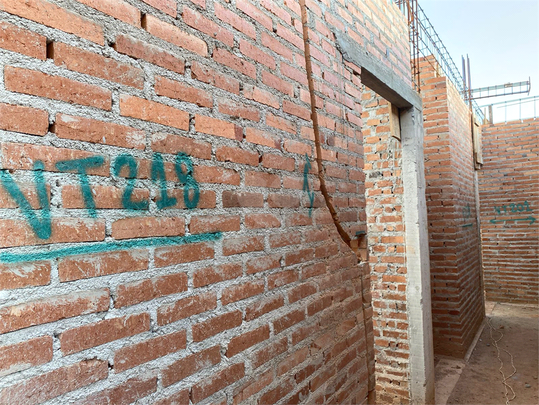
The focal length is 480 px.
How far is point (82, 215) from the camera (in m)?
0.879
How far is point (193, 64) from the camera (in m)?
1.040
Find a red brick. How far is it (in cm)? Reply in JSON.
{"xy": [57, 87], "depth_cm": 86.7}
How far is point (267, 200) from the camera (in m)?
1.169
